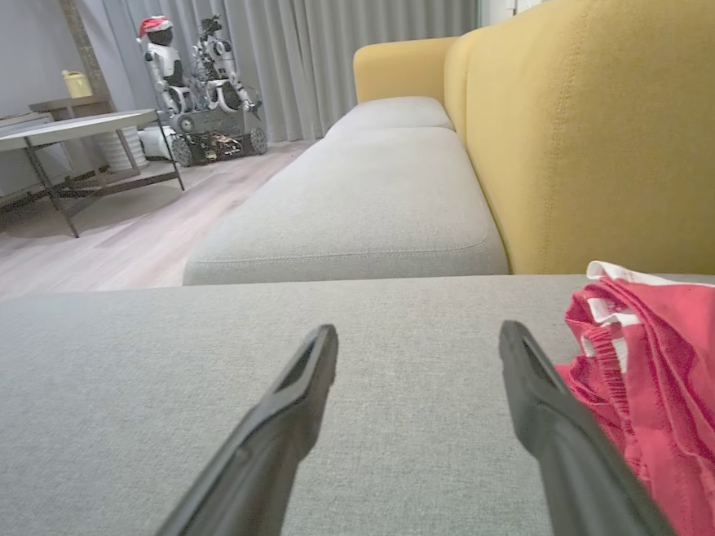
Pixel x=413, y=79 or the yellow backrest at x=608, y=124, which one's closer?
yellow backrest at x=608, y=124
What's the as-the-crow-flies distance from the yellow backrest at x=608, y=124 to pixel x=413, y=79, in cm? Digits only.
247.3
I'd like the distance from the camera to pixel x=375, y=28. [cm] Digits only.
340.9
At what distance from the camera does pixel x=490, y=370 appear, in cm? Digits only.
29.8
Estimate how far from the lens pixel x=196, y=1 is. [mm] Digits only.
3498
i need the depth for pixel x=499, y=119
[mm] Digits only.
771
